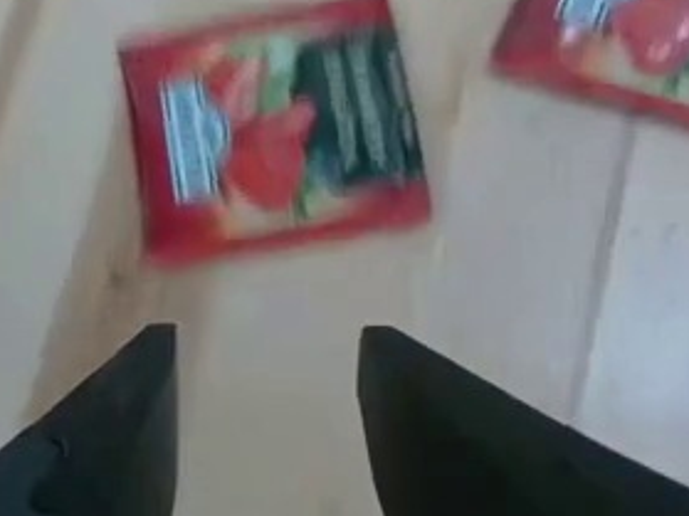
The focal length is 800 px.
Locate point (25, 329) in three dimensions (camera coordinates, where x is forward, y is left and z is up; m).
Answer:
(0.208, 0.087, -0.020)

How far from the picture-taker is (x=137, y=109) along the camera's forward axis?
0.700 ft

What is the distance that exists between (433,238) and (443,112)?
3.4 cm

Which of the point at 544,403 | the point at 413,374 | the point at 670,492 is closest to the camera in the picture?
the point at 670,492

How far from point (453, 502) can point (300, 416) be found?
0.414 ft

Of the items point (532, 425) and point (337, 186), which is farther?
point (337, 186)

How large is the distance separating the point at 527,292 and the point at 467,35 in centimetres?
6.9

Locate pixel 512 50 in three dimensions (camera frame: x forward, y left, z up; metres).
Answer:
(0.215, -0.042, 0.054)

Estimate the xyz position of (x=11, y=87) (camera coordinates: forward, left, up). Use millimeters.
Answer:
(219, 97, 50)

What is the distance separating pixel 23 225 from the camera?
213 mm

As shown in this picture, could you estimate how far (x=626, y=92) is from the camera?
0.697ft

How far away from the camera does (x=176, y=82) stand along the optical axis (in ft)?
0.703

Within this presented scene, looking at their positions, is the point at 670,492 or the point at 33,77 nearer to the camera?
the point at 670,492

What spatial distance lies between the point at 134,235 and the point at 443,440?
14.7cm

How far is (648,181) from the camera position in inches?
8.36

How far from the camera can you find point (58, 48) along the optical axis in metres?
0.221

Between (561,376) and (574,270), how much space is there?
0.085ft

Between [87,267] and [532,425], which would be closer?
[532,425]

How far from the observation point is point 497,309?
0.208 m

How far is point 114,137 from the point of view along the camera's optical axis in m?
0.216

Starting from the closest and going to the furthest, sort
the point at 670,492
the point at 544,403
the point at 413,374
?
the point at 670,492
the point at 413,374
the point at 544,403

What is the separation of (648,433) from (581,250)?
44 mm

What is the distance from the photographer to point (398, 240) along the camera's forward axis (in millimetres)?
210
